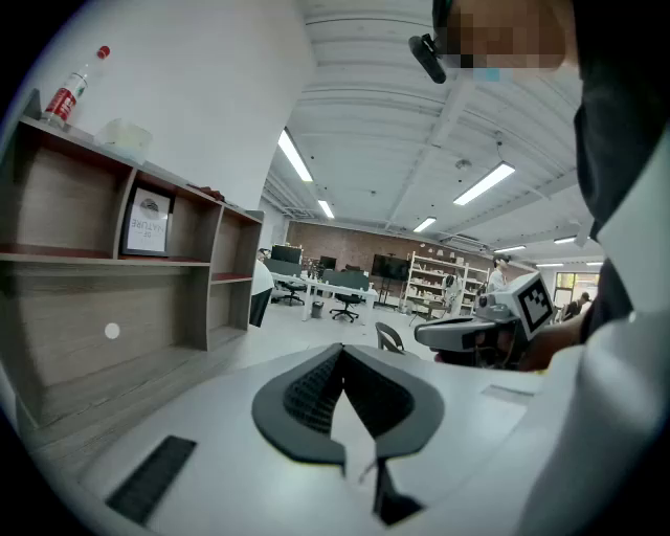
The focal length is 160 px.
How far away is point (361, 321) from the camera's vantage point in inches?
129.88

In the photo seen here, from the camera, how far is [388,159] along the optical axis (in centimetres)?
217.8

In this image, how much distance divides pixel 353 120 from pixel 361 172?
3.854 ft

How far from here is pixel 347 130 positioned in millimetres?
1735

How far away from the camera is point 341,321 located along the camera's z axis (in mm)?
3130

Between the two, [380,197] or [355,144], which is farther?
[380,197]

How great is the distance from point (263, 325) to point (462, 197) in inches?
142.85

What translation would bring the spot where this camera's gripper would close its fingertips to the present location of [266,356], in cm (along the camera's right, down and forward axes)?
(-30.0, 31.9, 46.9)

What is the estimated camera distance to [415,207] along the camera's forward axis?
11.468 feet

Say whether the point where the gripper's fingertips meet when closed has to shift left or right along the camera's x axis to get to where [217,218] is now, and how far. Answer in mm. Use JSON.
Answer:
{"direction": "left", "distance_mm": 427}

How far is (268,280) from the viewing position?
139.0 cm

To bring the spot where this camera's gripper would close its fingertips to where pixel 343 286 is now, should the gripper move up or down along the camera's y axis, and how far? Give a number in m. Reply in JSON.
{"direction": "down", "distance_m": 0.276}

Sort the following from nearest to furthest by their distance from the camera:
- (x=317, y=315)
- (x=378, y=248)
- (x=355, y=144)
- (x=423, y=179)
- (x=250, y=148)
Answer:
(x=250, y=148)
(x=355, y=144)
(x=423, y=179)
(x=317, y=315)
(x=378, y=248)

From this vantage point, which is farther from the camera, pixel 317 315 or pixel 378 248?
pixel 378 248

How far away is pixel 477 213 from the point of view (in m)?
2.754

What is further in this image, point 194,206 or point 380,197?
point 380,197

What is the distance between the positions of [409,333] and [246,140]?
144.74 inches

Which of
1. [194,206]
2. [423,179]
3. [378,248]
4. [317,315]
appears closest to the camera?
[194,206]

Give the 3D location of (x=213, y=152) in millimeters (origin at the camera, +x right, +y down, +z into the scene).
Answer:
(-509, -474, 468)

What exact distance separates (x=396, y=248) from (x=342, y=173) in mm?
2832

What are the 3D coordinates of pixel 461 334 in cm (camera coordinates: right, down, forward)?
(15.3, 8.3, 15.8)

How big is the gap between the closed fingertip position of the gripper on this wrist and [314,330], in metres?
2.643

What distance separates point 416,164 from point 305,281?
266.1 cm

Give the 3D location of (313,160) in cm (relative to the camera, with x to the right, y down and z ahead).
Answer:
(-42.5, -196.0, 258.0)

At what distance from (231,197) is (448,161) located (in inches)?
105.51

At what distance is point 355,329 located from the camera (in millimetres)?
2871

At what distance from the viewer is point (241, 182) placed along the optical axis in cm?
67.5
